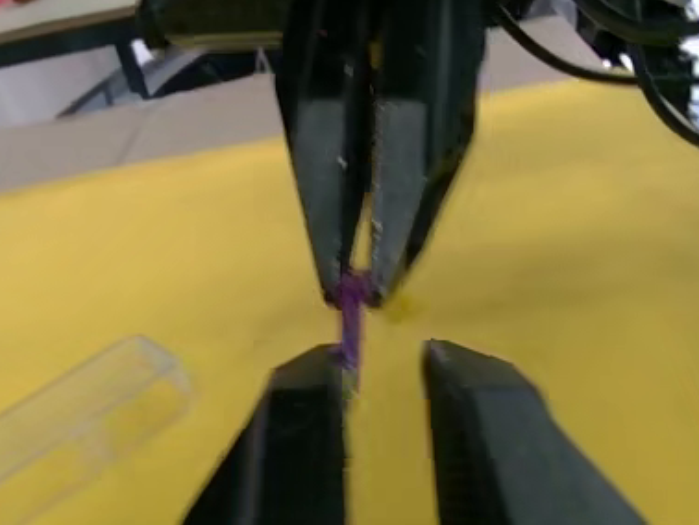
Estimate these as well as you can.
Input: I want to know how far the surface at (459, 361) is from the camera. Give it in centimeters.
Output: 8.5 centimeters
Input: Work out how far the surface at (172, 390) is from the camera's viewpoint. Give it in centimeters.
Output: 27.5 centimeters
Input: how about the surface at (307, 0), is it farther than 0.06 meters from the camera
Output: Yes
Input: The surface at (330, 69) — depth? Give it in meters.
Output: 0.125 meters
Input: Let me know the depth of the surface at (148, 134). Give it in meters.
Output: 0.612 meters
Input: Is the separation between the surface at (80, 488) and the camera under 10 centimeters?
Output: No
